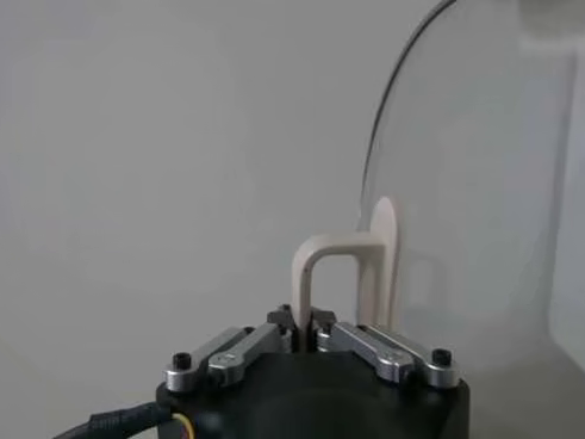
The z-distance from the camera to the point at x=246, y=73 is 545 mm.
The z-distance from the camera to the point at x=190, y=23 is 533 mm.
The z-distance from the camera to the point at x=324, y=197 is 585 mm.
